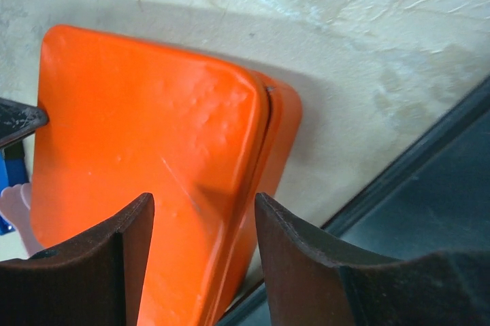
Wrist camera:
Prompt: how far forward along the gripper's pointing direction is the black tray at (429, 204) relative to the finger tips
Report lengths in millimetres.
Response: Approx. 7 mm.

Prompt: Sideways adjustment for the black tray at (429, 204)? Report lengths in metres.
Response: Right by 0.130 m.

